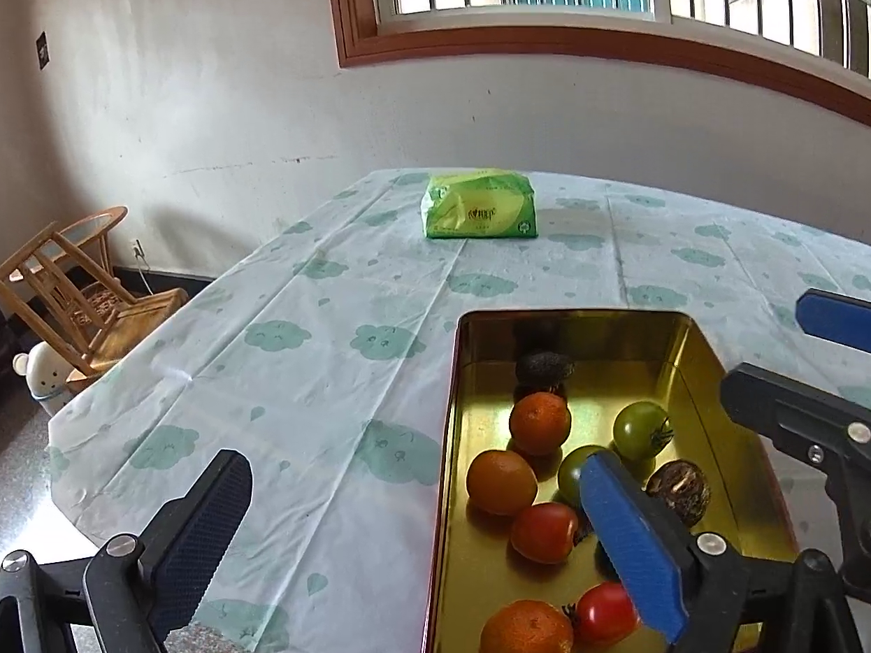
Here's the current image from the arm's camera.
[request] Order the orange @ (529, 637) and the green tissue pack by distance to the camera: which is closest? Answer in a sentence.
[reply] The orange is in front.
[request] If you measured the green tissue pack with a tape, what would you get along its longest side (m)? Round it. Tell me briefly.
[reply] Roughly 0.13 m at its longest.
